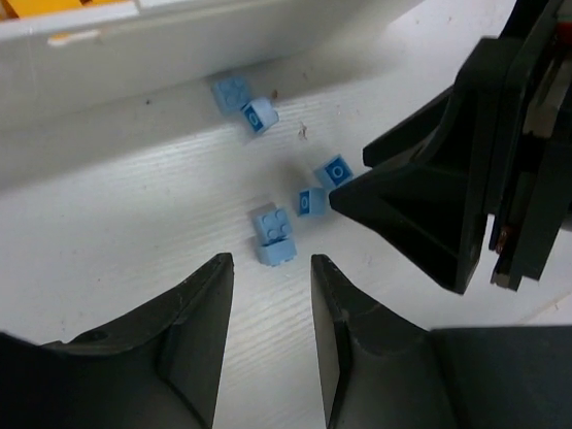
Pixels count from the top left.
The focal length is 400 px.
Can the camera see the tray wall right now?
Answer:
Yes
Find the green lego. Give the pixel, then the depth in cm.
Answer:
Not in this picture
